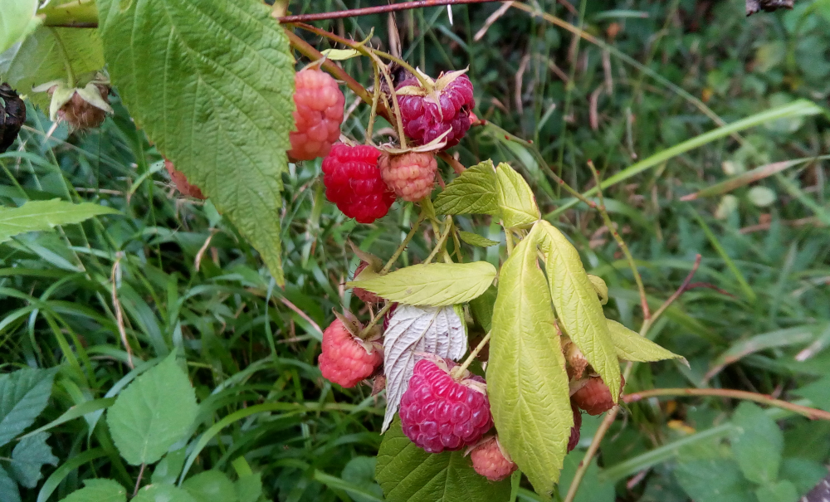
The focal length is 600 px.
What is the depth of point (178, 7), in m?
0.100
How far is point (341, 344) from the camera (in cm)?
14.2
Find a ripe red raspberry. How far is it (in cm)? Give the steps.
Location: (444, 409)
Opposite edges: (407, 390), (485, 431)
Size in the image = √((485 − 407)² + (431 − 390)²) = 88 px
Real size ≈ 1.9 cm
Depth = focal length × real size / size in the image = 600 × 1.9 / 88 = 13.0 cm
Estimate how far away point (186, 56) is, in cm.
10.0
